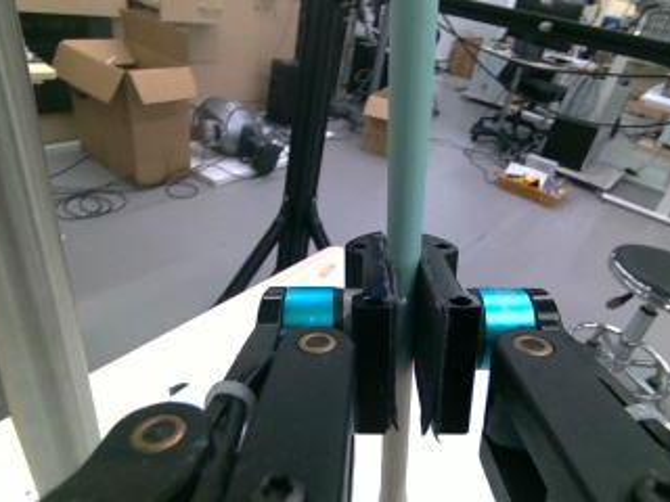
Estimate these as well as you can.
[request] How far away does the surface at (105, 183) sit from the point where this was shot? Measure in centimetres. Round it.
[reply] 209 cm
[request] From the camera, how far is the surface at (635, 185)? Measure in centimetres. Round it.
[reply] 330 cm
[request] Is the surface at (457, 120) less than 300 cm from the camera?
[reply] no
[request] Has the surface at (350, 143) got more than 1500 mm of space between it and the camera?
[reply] yes
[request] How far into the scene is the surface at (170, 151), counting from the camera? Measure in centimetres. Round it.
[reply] 213 cm
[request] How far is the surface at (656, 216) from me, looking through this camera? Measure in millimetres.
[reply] 2798 mm
